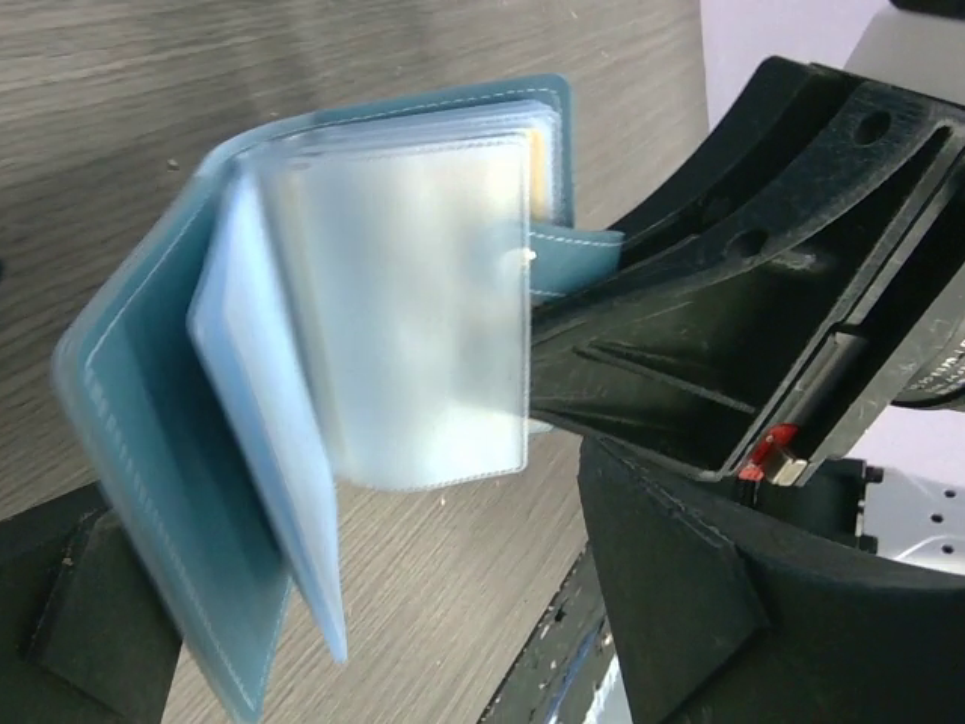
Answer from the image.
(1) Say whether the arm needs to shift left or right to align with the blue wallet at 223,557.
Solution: left
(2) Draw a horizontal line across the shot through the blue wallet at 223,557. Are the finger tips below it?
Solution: no
